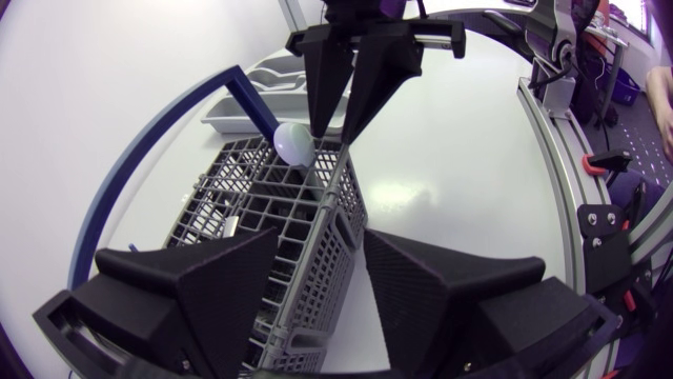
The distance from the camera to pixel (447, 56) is 47 centimeters.
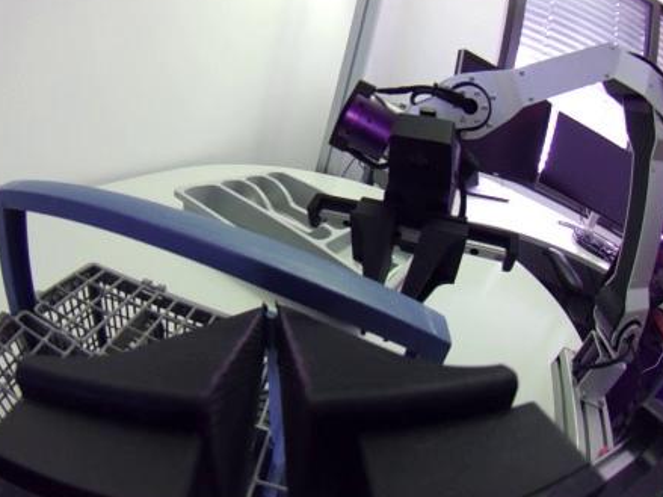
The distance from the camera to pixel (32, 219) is 40 centimeters.
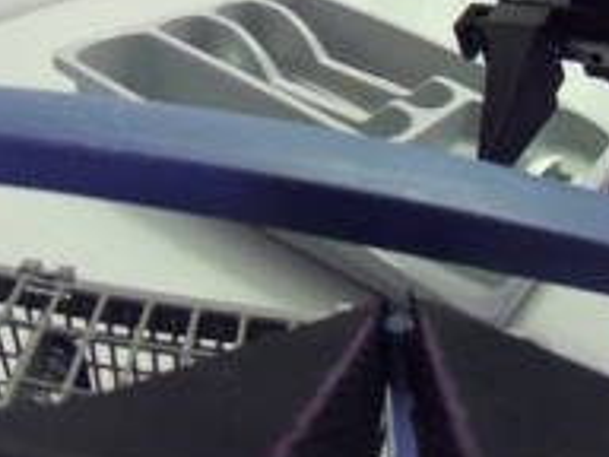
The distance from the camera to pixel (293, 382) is 7 centimeters.
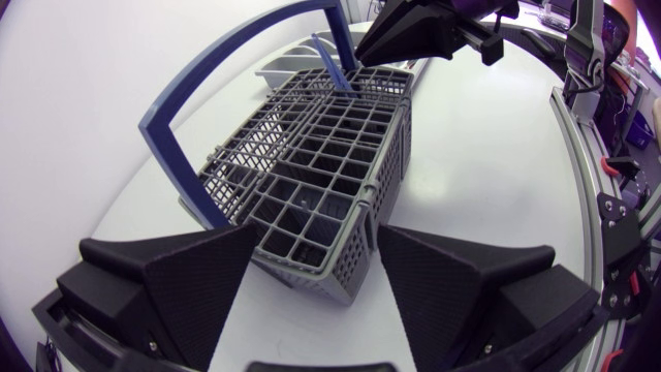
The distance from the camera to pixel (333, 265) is 12 centimeters.
